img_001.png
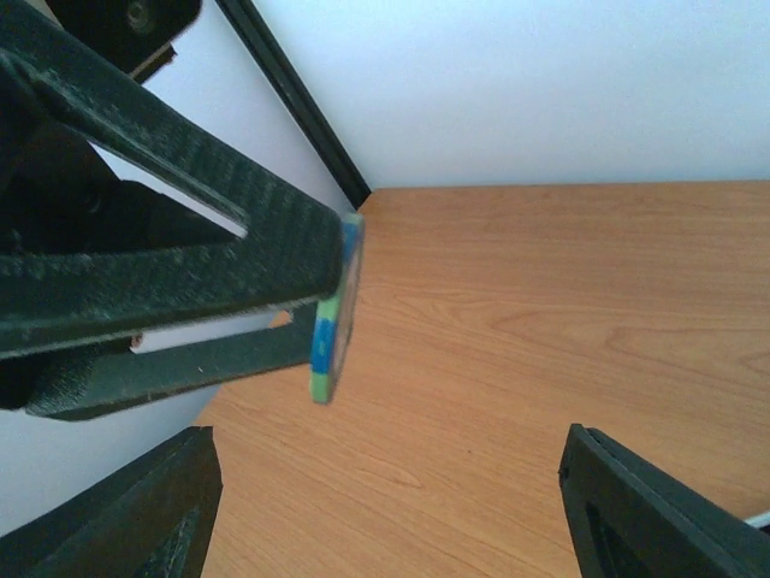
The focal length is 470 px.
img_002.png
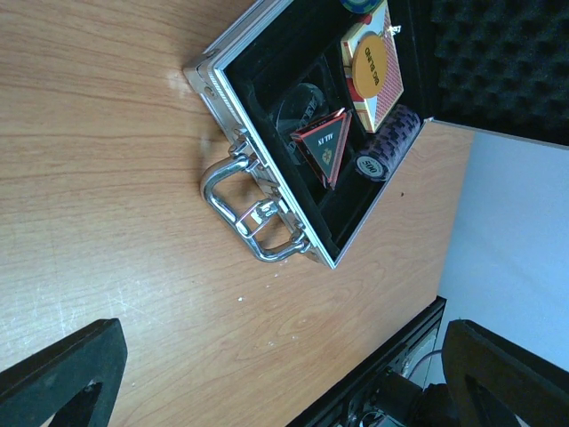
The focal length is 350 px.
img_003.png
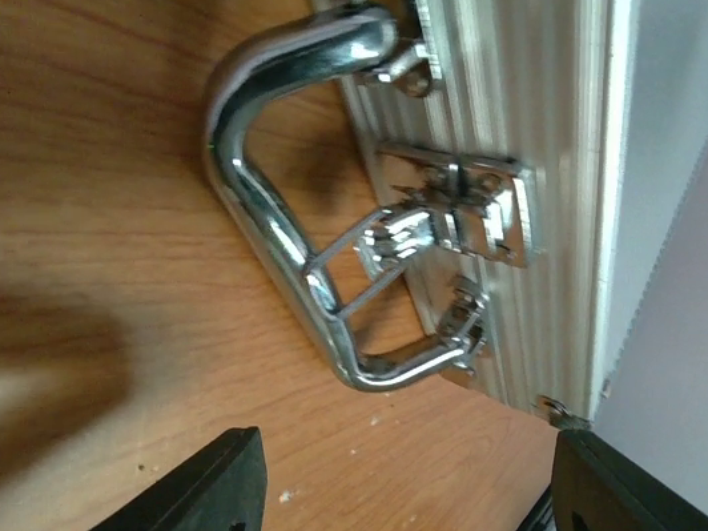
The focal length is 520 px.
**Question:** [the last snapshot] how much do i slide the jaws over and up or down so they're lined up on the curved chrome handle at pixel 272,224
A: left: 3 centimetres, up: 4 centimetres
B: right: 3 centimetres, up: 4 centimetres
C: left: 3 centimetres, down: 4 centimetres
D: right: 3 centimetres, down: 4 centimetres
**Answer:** A: left: 3 centimetres, up: 4 centimetres

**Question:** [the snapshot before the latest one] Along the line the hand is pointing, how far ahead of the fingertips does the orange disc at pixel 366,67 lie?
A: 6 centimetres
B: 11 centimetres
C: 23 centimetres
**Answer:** C: 23 centimetres

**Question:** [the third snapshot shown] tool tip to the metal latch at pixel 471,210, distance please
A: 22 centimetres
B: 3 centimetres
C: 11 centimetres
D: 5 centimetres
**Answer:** D: 5 centimetres

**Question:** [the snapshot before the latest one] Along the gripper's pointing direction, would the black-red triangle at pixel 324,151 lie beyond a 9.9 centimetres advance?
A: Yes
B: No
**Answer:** A: Yes

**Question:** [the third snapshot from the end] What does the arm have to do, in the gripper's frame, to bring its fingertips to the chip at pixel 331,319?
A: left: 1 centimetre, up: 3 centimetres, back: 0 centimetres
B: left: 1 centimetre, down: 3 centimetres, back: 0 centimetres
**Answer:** A: left: 1 centimetre, up: 3 centimetres, back: 0 centimetres

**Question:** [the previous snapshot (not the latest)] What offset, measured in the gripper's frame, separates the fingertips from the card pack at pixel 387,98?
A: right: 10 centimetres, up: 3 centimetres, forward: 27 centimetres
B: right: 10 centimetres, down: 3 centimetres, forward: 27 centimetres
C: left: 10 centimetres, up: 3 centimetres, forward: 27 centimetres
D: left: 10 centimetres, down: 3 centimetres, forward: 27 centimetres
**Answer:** A: right: 10 centimetres, up: 3 centimetres, forward: 27 centimetres

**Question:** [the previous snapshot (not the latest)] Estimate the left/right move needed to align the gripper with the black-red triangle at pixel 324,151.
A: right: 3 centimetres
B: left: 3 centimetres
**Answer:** A: right: 3 centimetres

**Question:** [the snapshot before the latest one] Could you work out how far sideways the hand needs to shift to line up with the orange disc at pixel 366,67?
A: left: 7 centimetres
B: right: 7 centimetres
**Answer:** B: right: 7 centimetres

